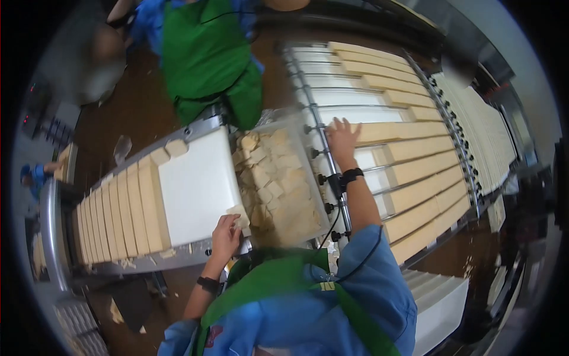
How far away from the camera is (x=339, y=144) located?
0.545 m

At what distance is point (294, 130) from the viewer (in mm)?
1048

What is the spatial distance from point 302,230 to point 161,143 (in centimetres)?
81.0

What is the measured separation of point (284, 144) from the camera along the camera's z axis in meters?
1.121

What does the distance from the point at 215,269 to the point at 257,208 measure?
1.480ft

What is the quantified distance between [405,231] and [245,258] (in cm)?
58.2

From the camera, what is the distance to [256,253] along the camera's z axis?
58.6 cm

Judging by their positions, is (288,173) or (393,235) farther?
(288,173)

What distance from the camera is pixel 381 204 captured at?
63.6 cm

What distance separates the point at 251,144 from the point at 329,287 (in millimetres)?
741

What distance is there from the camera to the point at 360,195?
44.3 cm

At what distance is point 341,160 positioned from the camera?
1.723ft

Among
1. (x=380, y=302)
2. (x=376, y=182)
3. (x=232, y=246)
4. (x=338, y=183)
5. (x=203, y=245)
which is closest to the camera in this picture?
(x=380, y=302)

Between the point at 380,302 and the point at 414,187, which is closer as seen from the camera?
the point at 380,302

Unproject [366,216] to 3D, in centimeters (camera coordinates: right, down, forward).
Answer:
(18.5, 7.9, 41.5)

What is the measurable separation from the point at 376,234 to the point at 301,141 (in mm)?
743

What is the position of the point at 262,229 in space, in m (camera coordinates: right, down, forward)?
(-0.138, 0.221, 0.858)

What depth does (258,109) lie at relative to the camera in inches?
35.48

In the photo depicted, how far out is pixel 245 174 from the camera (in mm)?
860

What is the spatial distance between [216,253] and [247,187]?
0.472 meters

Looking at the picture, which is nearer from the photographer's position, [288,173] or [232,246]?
[232,246]

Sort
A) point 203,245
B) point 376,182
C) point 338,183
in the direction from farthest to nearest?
point 376,182, point 203,245, point 338,183

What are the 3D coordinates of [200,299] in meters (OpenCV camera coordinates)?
(-0.222, 0.284, 0.342)
